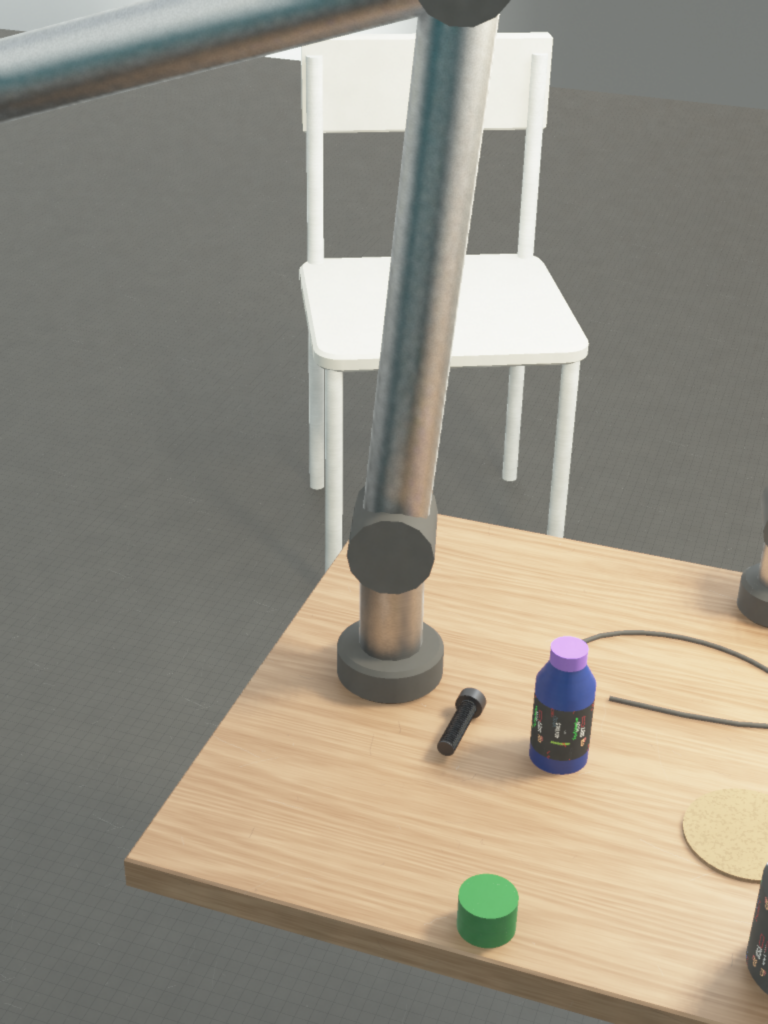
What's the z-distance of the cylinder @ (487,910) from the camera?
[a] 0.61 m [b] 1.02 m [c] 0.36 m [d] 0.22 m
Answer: b
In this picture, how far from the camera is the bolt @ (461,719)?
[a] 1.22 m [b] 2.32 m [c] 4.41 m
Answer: a
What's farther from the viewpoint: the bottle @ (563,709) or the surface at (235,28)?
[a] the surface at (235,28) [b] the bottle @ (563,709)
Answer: b
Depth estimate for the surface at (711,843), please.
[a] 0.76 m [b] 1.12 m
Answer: b
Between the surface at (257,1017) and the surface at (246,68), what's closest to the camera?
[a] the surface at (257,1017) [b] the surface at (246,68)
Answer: a
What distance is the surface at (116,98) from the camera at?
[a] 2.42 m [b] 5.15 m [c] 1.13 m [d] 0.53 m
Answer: b
